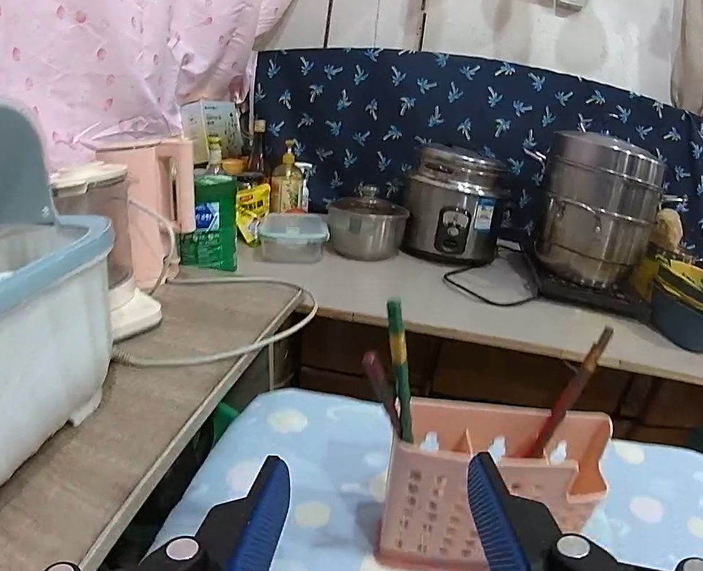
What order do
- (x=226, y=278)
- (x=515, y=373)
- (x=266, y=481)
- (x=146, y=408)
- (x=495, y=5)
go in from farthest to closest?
(x=495, y=5) > (x=515, y=373) > (x=226, y=278) > (x=146, y=408) > (x=266, y=481)

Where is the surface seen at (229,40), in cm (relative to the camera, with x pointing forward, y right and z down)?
(99.2, -32.0, -64.7)

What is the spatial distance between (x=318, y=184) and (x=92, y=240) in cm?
105.1

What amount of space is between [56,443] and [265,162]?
0.94 m

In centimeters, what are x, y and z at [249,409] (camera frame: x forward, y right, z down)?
(53.4, -13.1, 15.5)

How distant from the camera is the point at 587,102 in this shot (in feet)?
3.36

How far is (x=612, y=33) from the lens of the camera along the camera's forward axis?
1.02 m

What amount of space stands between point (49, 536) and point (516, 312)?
0.80 meters

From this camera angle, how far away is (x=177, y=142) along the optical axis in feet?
2.05

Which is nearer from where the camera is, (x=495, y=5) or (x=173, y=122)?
(x=173, y=122)

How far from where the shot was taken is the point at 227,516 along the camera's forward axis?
0.08 m

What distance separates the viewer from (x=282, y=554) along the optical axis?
13.15 inches

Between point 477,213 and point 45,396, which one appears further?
point 477,213

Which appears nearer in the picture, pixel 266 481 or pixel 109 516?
pixel 266 481

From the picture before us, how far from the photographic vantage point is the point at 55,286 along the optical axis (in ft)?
0.98

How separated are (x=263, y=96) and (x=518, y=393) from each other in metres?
1.08

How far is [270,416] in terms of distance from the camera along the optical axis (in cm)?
52.3

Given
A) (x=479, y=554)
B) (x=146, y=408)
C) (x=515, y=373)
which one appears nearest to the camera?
(x=479, y=554)

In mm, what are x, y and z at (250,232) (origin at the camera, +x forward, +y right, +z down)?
(1019, -236, -129)

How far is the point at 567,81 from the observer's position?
1.02 metres

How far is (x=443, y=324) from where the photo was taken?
72.2cm

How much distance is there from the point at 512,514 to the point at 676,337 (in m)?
0.94

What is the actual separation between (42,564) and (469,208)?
0.96m
